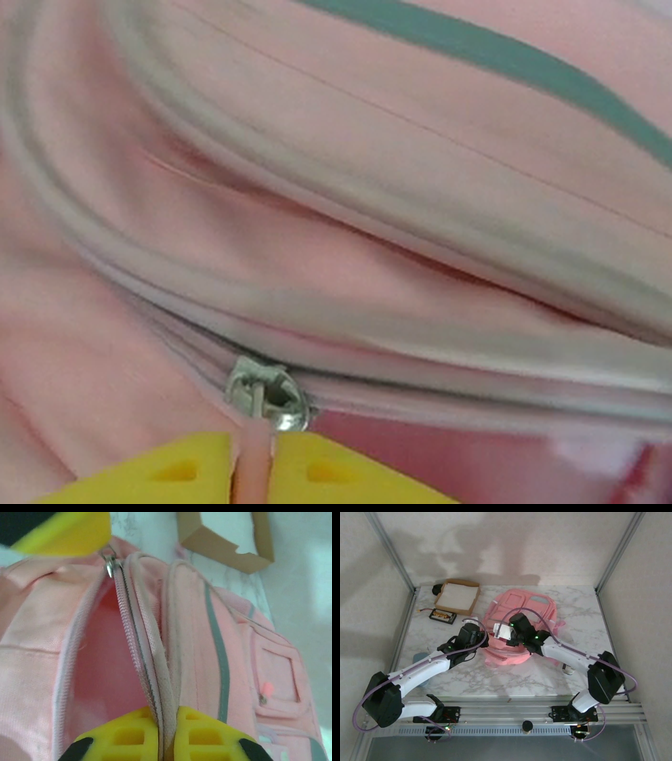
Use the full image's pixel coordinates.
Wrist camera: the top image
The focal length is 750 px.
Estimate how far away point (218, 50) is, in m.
0.14
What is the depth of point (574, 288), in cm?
12.7
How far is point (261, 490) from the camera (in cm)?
7.6
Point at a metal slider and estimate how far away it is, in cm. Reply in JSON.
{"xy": [272, 397], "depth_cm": 10.5}
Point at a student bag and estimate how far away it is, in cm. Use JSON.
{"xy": [435, 77], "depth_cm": 16.8}
